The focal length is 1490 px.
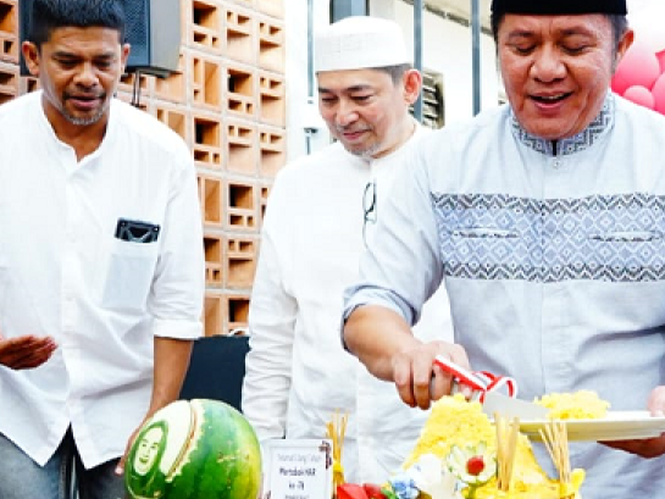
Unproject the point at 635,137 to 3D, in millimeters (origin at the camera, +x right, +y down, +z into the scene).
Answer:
(491, -183, 2393)

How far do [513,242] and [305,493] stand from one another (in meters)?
0.79

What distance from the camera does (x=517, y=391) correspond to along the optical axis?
7.68 ft

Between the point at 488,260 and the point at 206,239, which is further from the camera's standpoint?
the point at 206,239

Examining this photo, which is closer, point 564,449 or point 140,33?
point 564,449

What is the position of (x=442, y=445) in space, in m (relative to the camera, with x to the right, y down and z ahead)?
(0.11, 0.20, 1.53)

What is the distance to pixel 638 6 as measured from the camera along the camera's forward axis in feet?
22.6

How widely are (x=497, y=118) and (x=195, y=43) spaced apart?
188 inches

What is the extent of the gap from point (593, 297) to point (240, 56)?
5.32 meters

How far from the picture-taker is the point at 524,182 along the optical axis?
2.39 meters

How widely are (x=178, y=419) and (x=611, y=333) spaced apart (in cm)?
86

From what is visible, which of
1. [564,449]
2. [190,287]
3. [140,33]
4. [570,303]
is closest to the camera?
[564,449]

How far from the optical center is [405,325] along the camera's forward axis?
2.28m

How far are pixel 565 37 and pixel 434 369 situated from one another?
0.67 meters

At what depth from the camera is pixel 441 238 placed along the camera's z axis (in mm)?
2411

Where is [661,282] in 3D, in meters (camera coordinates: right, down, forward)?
(0.51, 0.05, 2.28)

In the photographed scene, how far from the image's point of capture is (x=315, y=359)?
3439 millimetres

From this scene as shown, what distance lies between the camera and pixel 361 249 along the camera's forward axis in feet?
11.4

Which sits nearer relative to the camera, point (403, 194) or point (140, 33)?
point (403, 194)

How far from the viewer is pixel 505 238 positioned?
2.35 m

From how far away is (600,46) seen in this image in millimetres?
2278

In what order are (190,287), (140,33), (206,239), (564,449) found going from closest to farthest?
(564,449), (190,287), (140,33), (206,239)

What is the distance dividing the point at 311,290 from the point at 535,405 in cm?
191
